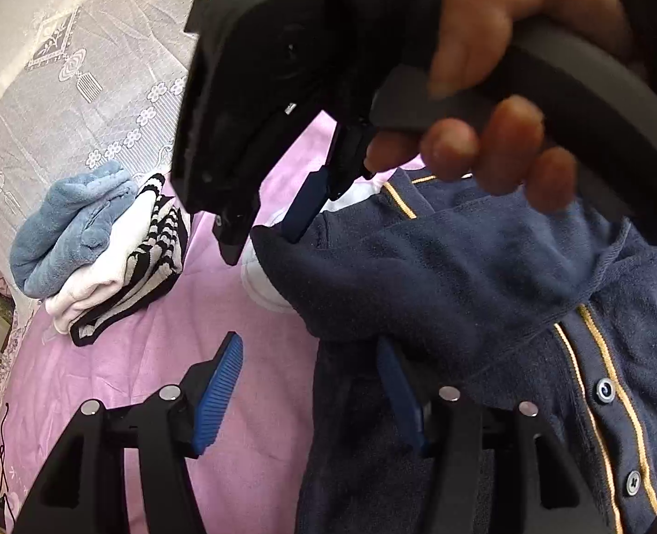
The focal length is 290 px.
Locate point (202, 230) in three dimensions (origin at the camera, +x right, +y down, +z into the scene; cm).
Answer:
(-16.7, -4.8, 35.0)

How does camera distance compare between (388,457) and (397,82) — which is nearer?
(397,82)

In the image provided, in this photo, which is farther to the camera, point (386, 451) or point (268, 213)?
point (268, 213)

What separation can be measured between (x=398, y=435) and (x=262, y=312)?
137 millimetres

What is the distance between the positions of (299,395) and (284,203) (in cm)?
22.6

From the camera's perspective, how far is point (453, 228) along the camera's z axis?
177 millimetres

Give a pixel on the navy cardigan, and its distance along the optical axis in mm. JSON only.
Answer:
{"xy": [474, 287], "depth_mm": 141}

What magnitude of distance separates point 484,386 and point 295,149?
389mm

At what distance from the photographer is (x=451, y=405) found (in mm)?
69

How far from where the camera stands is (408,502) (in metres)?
0.090

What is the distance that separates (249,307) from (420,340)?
147 mm

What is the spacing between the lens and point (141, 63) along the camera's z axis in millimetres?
408

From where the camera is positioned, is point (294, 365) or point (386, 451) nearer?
point (386, 451)

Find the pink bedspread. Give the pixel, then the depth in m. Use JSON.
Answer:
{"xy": [137, 379], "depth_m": 0.202}

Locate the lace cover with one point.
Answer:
(81,56)

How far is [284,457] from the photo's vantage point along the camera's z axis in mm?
130

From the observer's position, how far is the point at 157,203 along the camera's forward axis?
366 mm

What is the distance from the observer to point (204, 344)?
0.687 feet

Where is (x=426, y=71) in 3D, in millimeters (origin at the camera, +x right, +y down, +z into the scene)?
(29, -55, 63)

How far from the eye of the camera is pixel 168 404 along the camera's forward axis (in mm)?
65
